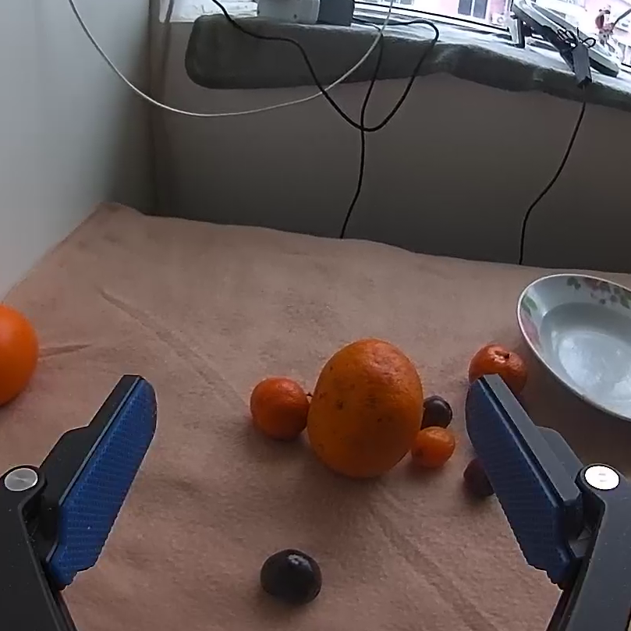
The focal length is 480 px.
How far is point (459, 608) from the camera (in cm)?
17.6
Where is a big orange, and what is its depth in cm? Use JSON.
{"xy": [366, 411], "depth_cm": 22.3}
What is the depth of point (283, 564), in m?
0.180
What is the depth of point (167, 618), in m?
0.163
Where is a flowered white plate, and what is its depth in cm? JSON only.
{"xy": [600, 338], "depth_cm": 36.1}
